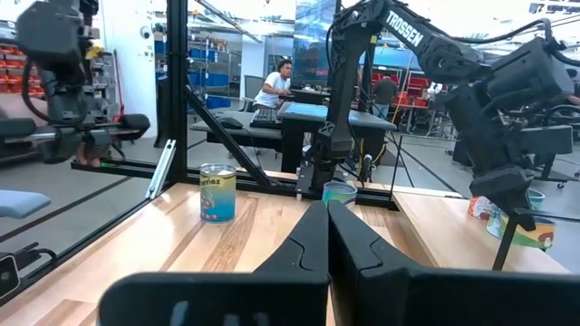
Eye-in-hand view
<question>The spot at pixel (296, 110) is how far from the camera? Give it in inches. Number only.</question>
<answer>48.1</answer>
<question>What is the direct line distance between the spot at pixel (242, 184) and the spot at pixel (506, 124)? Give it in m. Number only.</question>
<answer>0.560</answer>
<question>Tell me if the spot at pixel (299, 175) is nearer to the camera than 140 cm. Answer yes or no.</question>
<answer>Yes</answer>
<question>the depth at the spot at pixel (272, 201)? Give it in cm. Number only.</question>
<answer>69.2</answer>
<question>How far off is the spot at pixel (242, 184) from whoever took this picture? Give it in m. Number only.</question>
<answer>0.744</answer>
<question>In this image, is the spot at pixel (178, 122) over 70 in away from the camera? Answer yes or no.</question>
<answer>No</answer>
